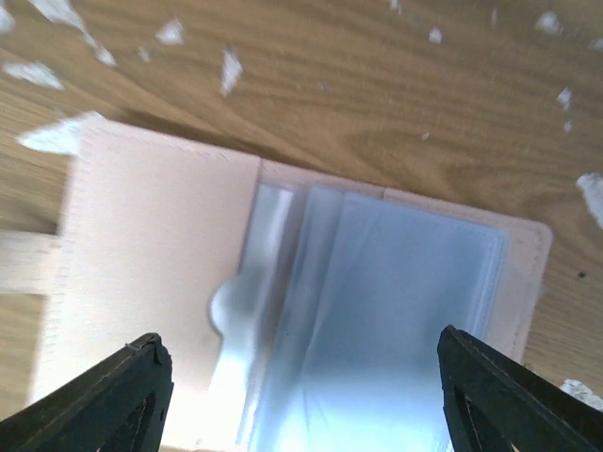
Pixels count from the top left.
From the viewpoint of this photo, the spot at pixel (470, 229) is 12.4 centimeters away.
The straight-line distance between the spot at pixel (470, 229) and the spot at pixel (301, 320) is 6.5 centimeters.
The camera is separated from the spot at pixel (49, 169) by 13.1 centimeters.
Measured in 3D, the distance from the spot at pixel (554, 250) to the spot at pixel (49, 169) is 18.2 centimeters.
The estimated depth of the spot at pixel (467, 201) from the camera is 12.9 centimeters.
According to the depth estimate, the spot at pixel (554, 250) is 12.9 centimeters from the camera.
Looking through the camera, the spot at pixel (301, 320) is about 12.2 centimeters away.
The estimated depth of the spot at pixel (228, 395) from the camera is 13.2 centimeters.
